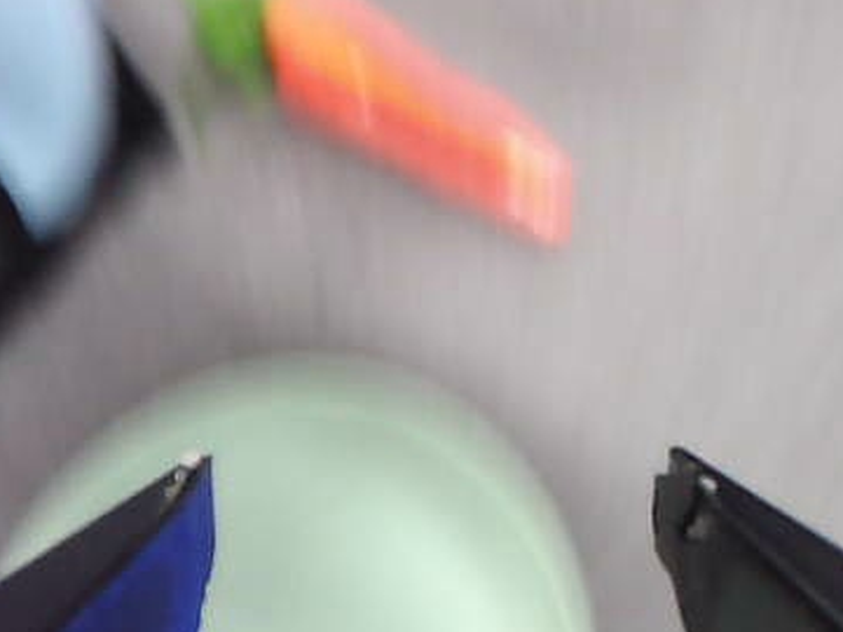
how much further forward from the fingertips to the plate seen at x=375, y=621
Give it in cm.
17.3

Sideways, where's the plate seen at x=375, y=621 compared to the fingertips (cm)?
left by 2.1

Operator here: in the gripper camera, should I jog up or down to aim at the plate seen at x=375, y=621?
down

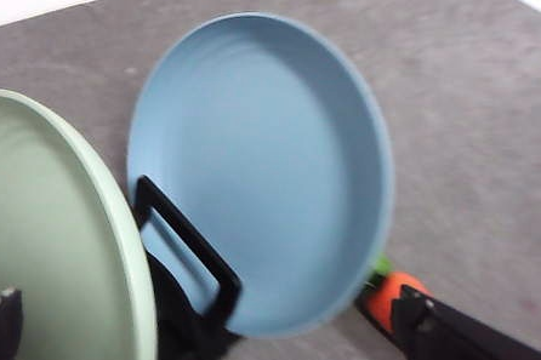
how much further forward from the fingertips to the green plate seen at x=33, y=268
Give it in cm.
14.8

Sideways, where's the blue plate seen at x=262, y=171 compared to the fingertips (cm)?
right by 3.4

